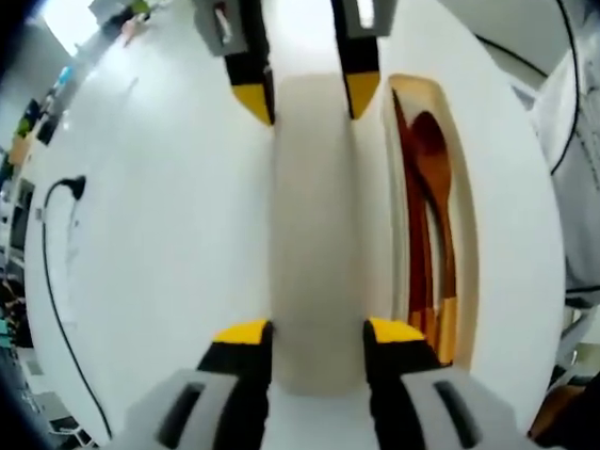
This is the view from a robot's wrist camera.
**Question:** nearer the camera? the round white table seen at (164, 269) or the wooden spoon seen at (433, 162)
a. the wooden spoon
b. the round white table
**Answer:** a.

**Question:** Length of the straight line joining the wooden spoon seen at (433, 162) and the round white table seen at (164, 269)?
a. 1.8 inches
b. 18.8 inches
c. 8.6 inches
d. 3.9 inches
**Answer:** c.

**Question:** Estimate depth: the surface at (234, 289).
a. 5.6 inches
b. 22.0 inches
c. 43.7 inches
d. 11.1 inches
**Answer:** a.

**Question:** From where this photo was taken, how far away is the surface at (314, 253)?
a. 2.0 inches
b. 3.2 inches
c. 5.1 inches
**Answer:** c.

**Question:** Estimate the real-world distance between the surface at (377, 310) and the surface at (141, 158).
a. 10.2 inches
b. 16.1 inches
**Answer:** a.

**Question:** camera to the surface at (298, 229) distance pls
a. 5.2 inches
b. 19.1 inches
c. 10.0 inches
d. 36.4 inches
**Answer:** a.

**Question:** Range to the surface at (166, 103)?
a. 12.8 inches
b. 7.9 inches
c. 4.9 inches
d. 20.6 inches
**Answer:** b.

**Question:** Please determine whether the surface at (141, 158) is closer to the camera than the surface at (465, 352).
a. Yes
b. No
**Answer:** b.

